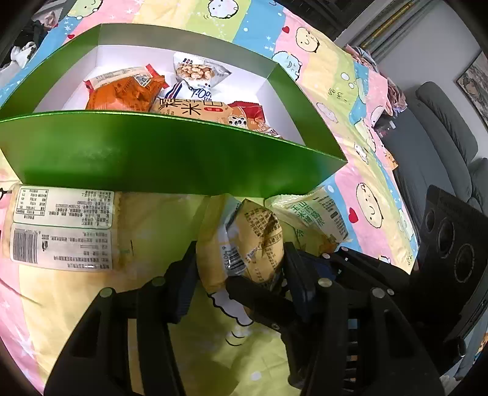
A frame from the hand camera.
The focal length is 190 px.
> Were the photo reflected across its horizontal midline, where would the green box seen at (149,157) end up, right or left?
left
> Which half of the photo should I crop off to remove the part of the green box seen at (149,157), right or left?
left
